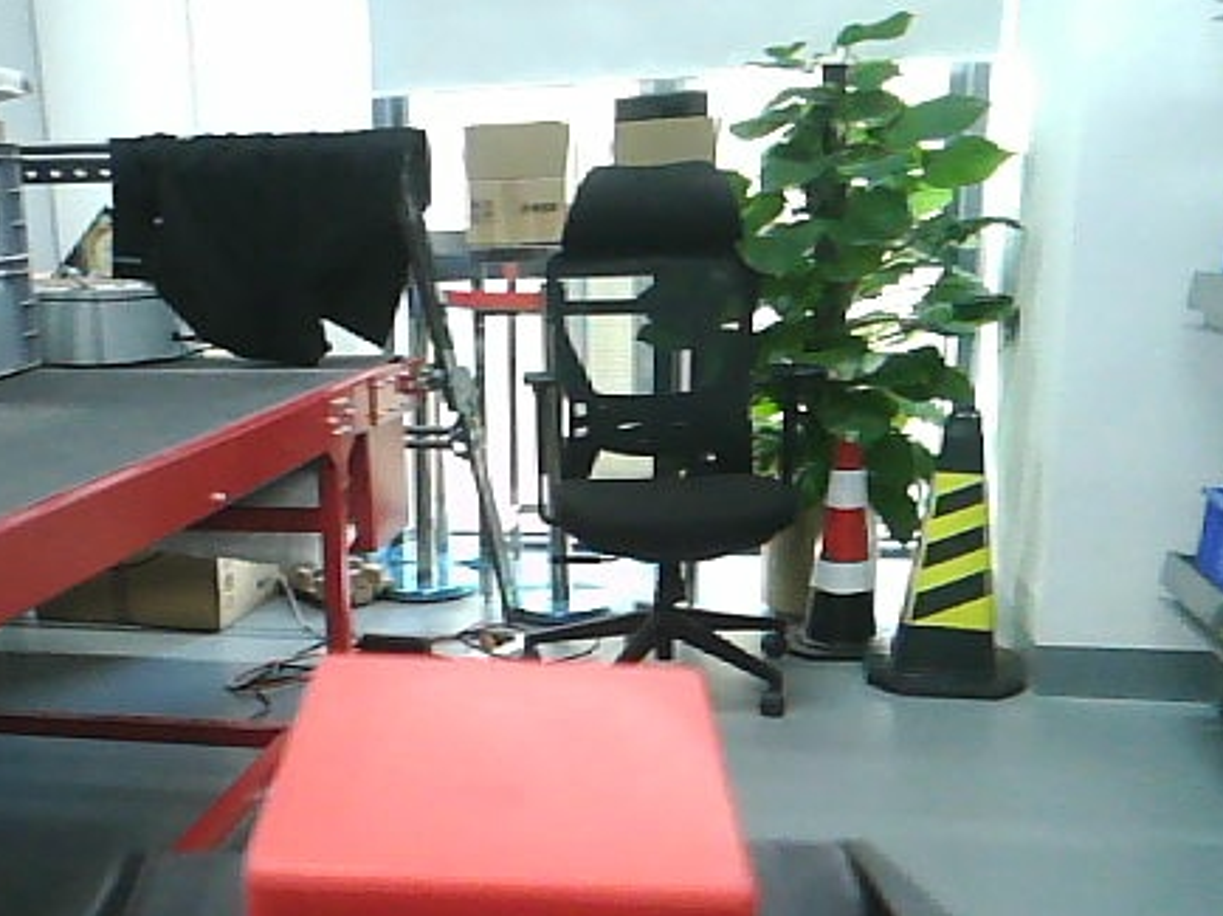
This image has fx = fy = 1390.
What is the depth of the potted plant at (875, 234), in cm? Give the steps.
True size ≈ 122.4 cm
Edges: (866, 22), (890, 532)
Size in pixels = √((890 - 866)² + (532 - 22)²) = 511 px
Depth = focal length · true size / size in pixels = 1390 · 122.4 / 511 = 332.9 cm
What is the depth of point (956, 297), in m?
3.47
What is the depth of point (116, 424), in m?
2.14
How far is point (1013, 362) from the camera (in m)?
3.42
